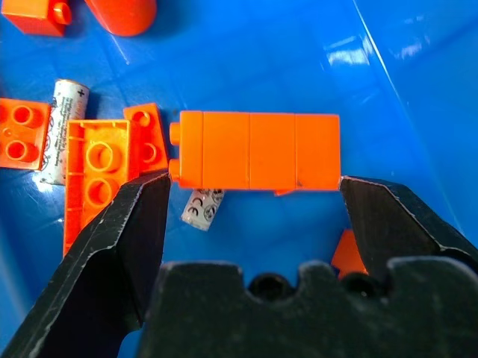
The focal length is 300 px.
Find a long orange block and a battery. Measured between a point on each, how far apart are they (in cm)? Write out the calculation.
Long orange block: at (282, 153), depth ≈ 10.8 cm
Battery: at (70, 95), depth ≈ 12.4 cm
Gap across the image ≈ 9.1 cm
Depth gap = 12.4 - 10.8 = 1.6 cm
Straight-line distance = √(gap across the image² + depth gap²) = √(9.1² + 1.6²) = 9.2 cm
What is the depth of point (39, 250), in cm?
12.6
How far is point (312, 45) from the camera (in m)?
0.147
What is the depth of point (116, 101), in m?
0.137
